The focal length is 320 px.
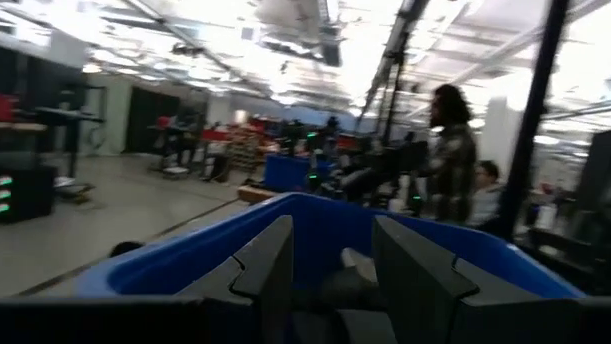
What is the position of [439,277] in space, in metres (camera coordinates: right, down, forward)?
(0.027, 0.021, 0.065)

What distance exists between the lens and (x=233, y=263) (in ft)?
0.232

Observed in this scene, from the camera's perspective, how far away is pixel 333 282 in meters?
0.527

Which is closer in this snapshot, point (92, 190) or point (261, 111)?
point (92, 190)

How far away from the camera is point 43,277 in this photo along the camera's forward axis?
217.4 cm

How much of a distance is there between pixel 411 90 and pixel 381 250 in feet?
20.166

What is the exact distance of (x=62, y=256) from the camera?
2.498 m

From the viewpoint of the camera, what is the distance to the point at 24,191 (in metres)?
2.988

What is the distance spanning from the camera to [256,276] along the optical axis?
2.56 inches

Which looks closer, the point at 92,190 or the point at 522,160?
the point at 522,160

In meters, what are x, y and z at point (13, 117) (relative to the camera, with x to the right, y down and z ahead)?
(-2.909, -0.543, 3.235)

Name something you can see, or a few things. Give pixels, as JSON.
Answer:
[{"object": "checked shirt", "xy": [449, 165]}]

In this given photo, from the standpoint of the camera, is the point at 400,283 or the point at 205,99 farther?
the point at 205,99

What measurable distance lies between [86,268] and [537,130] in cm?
283.3

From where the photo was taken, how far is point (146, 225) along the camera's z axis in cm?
349.4

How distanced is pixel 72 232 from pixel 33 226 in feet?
1.097

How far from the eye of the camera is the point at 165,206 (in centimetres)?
434.5

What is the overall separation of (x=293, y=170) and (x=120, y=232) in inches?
82.89
